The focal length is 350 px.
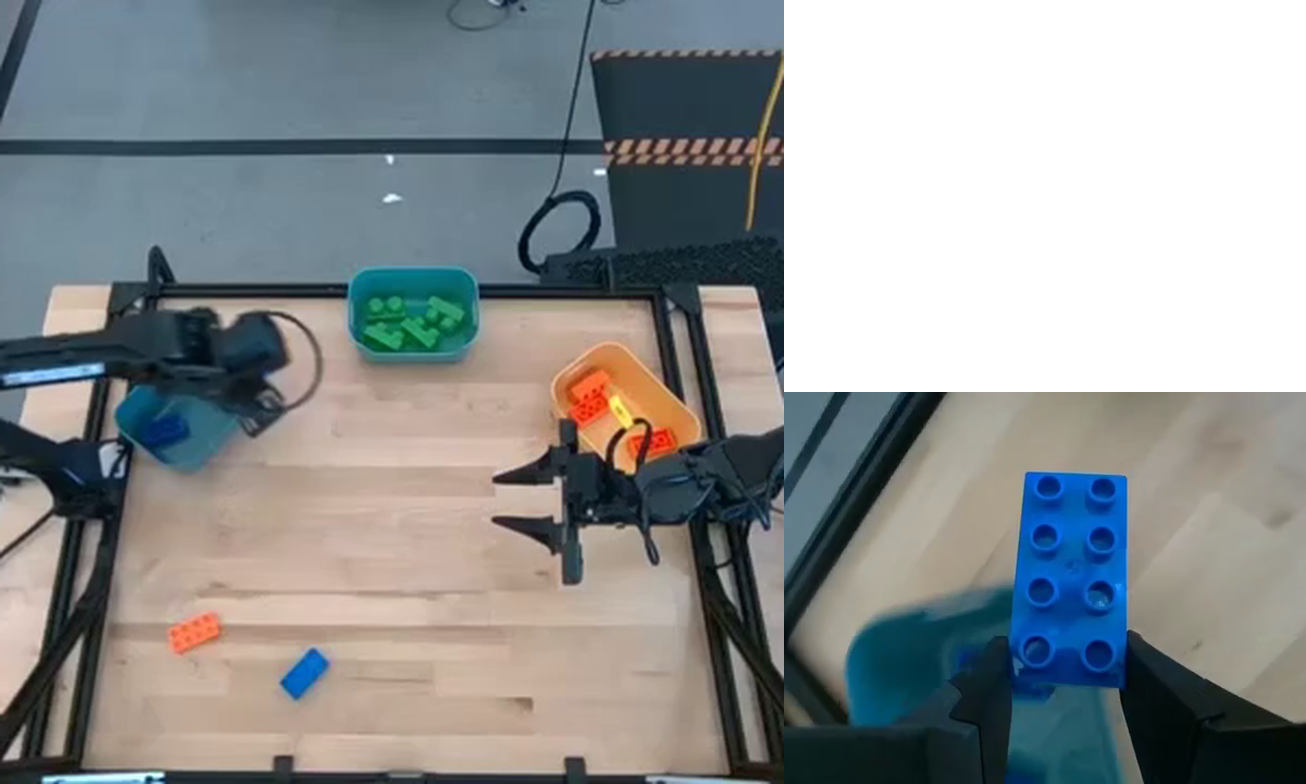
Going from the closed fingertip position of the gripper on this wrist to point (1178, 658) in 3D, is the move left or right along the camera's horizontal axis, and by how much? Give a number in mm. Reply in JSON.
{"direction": "right", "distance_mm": 78}

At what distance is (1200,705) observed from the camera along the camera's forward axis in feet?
0.205

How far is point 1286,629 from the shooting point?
21.1 cm

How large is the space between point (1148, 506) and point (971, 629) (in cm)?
14.8

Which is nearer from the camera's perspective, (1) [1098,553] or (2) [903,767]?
(2) [903,767]

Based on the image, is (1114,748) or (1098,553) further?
(1114,748)

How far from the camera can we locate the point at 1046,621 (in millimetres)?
96

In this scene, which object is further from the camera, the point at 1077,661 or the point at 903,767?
the point at 1077,661

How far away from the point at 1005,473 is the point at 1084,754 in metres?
0.206

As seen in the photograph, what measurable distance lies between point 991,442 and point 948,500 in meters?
0.054

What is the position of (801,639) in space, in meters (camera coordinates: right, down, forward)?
(-0.216, 0.046, 0.303)

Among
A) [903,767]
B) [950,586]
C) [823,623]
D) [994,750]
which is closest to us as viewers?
[903,767]

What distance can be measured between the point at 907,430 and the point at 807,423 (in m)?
1.511

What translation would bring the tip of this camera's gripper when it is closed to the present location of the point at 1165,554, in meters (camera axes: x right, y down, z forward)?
(0.071, -0.041, 0.120)

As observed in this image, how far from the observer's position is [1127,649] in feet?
0.304

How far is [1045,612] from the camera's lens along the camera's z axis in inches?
3.79

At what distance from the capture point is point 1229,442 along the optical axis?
0.727 feet

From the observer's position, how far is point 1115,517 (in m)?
0.103

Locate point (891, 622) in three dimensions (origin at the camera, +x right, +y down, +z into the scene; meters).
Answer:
(-0.085, 0.019, 0.191)

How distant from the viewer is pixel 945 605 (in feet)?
0.607

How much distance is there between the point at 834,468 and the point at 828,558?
4.342 ft

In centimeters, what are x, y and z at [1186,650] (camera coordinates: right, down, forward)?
(8.9, 4.0, 22.5)

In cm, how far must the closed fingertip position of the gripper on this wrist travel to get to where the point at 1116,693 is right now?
14.0

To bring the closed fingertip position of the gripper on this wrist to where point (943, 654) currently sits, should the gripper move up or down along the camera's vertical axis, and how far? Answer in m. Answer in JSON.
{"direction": "down", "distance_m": 0.030}

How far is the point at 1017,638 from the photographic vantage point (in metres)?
0.095

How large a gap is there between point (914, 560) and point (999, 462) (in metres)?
0.100

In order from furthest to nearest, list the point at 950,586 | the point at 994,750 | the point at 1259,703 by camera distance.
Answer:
the point at 950,586
the point at 1259,703
the point at 994,750
